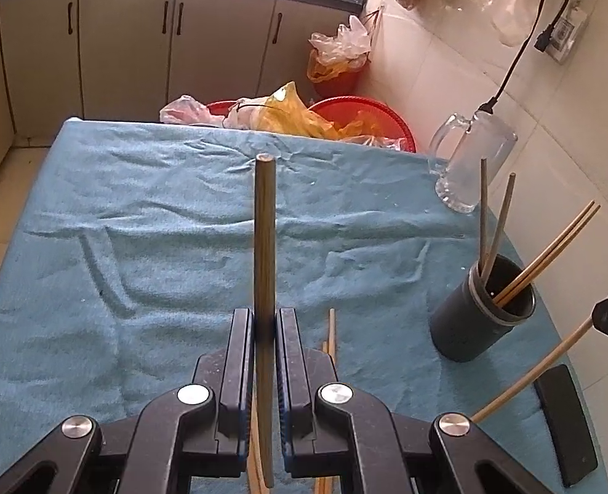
> Please determine how far apart the blue cloth located at (145, 243) and point (351, 424) are.
approx. 13.7 in
> Find the depth of point (351, 424).
approx. 2.8 in
> Which of point (445, 221) and the blue cloth located at (145, 243) is the camera farther from?
point (445, 221)
> How far does point (290, 387) lie from the point of view of this shot?
approx. 3.2 in
> What's the distance to point (55, 272) from the camera position?
approx. 12.4 in
> Checking: how far is point (128, 32) from my camera right now?
approx. 43.6 in
> From the camera, how far is point (439, 2)?
approx. 32.4 in
> Distance of point (139, 163) from camera < 30 in? Reply YES or NO.
YES
